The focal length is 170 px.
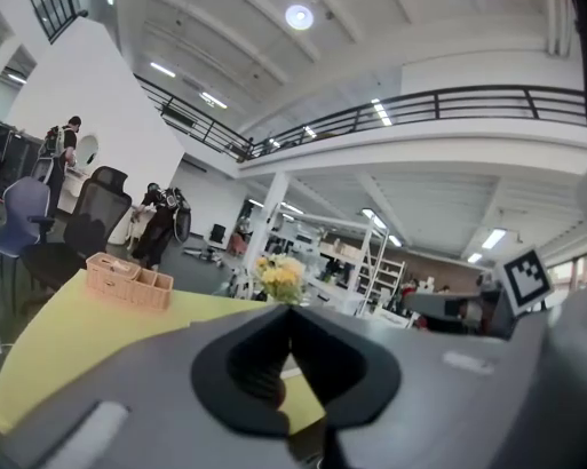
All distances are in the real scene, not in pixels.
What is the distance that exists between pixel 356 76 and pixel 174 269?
225.36 inches

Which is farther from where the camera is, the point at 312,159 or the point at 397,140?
the point at 312,159

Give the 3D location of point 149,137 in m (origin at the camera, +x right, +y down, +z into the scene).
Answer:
(-2.673, -1.759, 2.315)

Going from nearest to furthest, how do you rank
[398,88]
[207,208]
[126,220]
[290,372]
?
[290,372], [126,220], [398,88], [207,208]

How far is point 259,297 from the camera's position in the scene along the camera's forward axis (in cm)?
215.4

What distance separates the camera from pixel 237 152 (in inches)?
204.05

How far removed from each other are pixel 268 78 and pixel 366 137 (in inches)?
215.87

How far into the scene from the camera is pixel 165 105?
3350 millimetres

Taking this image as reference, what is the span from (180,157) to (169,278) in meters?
3.272

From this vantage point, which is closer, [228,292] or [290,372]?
[290,372]

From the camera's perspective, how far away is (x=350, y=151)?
2307 mm

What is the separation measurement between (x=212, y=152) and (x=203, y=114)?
1.202 meters

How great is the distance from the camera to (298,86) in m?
4.458

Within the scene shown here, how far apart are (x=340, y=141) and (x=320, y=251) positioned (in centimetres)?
167.5

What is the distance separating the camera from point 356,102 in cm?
453.8

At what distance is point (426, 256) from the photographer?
554.1 cm

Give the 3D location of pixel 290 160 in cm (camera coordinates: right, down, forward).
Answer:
(-6.3, -148.1, 326.4)

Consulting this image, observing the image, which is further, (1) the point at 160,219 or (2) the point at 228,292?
(2) the point at 228,292

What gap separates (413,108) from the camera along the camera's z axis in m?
2.136

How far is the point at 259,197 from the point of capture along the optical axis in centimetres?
655.8

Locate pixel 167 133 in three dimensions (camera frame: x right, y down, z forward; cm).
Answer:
(-241.0, -191.4, 251.0)

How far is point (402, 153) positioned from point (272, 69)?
562.4 centimetres

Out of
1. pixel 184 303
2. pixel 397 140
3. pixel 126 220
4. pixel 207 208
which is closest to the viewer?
pixel 184 303
